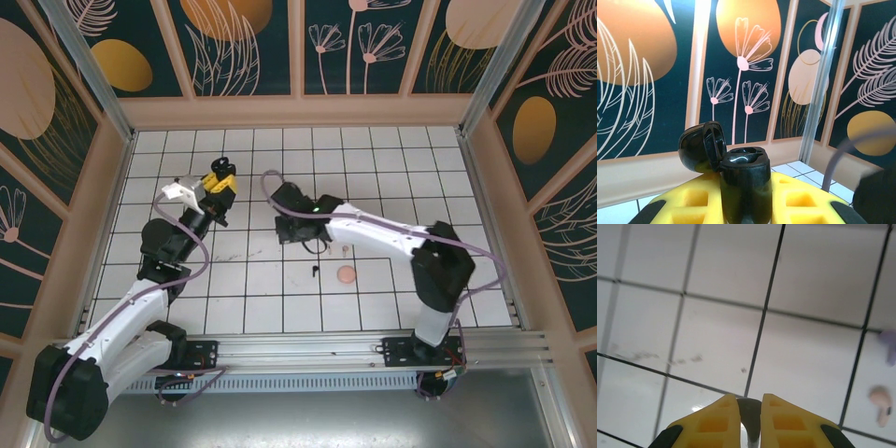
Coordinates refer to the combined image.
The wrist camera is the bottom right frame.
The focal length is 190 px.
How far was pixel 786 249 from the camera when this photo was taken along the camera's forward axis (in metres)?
0.194

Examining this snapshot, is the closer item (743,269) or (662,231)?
(743,269)

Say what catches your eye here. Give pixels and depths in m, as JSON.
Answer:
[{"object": "black earbud", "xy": [750, 412], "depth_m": 0.091}]

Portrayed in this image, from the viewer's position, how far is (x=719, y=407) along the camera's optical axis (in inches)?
3.00

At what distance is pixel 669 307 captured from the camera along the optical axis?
0.223 m

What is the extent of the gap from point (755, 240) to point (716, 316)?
0.094 metres

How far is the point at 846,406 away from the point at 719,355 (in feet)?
0.462

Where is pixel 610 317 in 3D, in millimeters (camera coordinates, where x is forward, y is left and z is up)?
(242, 179, 26)

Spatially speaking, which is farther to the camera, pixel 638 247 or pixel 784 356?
pixel 638 247

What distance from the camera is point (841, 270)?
18.3 centimetres

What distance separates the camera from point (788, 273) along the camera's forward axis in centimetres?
19.3

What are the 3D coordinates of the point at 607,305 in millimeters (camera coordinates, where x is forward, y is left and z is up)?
(243, 185, 43)

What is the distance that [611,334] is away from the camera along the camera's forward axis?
9.50 inches

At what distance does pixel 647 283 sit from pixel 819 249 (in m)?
0.204

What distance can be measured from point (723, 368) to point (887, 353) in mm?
165

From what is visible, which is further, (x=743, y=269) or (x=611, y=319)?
(x=611, y=319)

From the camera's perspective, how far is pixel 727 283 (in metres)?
0.207

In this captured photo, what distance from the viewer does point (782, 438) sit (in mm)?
56
